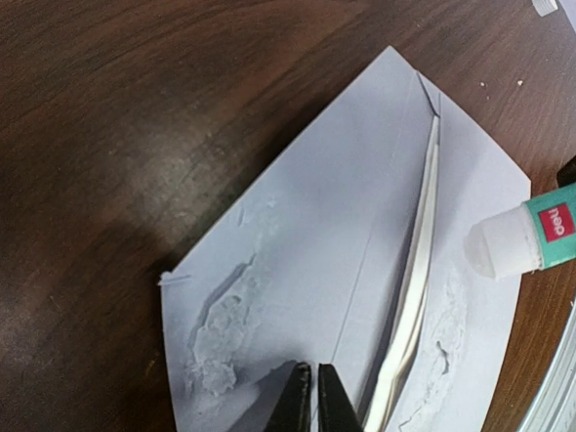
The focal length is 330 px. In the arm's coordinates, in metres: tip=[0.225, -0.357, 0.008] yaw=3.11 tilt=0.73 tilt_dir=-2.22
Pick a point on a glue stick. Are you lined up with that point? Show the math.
Glue stick: at (542, 234)
Spot straight below the gripper: (308, 373)
Gap right in the picture ≈ 0.050 m
Gap up in the picture ≈ 0.044 m
Picture right, in the arm's axes = (cos(yaw), sin(yaw)) = (cos(3.11), sin(3.11)) = (-1.000, 0.032)
Picture up, in the arm's axes = (-sin(yaw), cos(yaw)) = (-0.032, -1.000)
Move = gap right · picture right + gap up · picture up = 0.050 · (-1.000, 0.032) + 0.044 · (-0.032, -1.000) = (-0.051, -0.042) m
New position = tip + move = (0.225, -0.357) + (-0.051, -0.042) = (0.174, -0.399) m
Distance to move = √((-0.051)² + (-0.042)²) = 0.066 m
Lined up (within 0.02 m)? 0.066 ≥ 0.02, so no
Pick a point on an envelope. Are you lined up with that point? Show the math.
Envelope: at (290, 280)
Spot straight below the gripper: (308, 373)
Gap right in the picture ≈ -0.008 m
Gap up in the picture ≈ 0.032 m
Picture right, in the arm's axes = (cos(yaw), sin(yaw)) = (cos(3.11), sin(3.11)) = (-1.000, 0.032)
Picture up, in the arm's axes = (-sin(yaw), cos(yaw)) = (-0.032, -1.000)
Move = gap right · picture right + gap up · picture up = -0.008 · (-1.000, 0.032) + 0.032 · (-0.032, -1.000) = (0.007, -0.032) m
New position = tip + move = (0.225, -0.357) + (0.007, -0.032) = (0.232, -0.389) m
Distance to move = √(0.007² + (-0.032)²) = 0.033 m
Lined up (within 0.02 m)? 0.033 ≥ 0.02, so no
